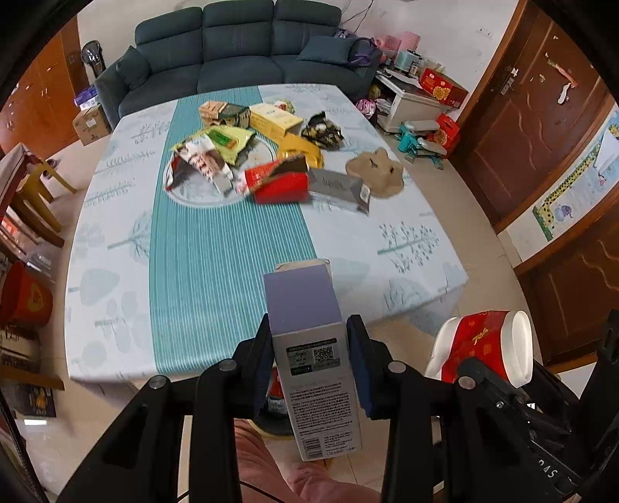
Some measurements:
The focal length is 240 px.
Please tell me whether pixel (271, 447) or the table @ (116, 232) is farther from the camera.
It's pixel (271, 447).
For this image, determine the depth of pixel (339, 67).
It's 51.1in away.
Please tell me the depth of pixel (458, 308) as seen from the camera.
About 41.2in.
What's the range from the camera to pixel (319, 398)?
It's 3.9in away.
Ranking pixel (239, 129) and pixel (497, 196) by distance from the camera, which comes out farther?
Pixel (497, 196) is the farther one.
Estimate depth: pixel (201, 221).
Pixel (201, 221) sits about 12.1in away.
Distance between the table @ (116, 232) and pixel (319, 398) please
About 14.5in.
